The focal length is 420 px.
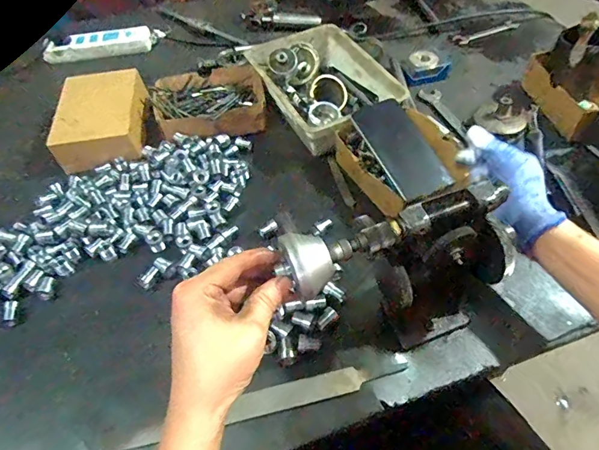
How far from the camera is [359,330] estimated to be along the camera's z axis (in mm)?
456

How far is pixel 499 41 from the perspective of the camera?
0.844 m

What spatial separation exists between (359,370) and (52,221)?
1.370 feet

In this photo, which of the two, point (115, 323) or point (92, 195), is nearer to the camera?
point (115, 323)

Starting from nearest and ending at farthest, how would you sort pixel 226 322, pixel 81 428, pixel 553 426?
pixel 226 322 < pixel 81 428 < pixel 553 426

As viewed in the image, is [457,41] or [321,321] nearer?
[321,321]

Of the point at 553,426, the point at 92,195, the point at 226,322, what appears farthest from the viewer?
the point at 553,426

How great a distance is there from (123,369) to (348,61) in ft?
1.931

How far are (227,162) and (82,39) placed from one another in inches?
18.90

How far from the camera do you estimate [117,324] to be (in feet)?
1.570

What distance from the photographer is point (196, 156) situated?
2.036ft

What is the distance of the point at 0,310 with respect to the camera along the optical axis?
19.15 inches

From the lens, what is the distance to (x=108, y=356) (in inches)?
17.89

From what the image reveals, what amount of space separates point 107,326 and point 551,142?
0.670 metres

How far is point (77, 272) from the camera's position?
52.1cm

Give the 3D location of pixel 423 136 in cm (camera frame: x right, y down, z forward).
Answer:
(17.4, -12.4, 59.1)

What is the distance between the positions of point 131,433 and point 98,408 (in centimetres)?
4.4

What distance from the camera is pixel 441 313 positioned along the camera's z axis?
45.7 centimetres

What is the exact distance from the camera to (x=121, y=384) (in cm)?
43.5

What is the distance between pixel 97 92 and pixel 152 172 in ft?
0.587

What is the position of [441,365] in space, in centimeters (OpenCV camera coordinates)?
(14.9, 14.7, 44.2)

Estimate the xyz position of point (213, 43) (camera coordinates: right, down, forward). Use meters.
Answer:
(-0.180, -0.380, 0.883)

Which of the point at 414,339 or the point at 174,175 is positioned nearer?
the point at 414,339
